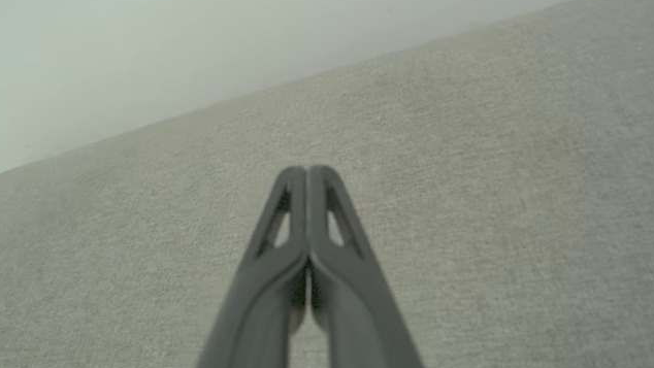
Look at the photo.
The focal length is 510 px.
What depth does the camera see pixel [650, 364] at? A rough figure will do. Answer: 20 cm
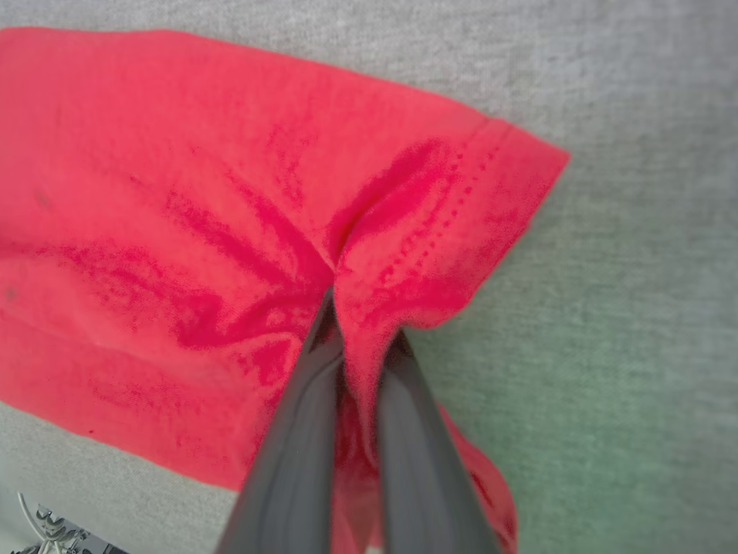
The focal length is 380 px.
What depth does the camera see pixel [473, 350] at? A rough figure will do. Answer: 9 cm
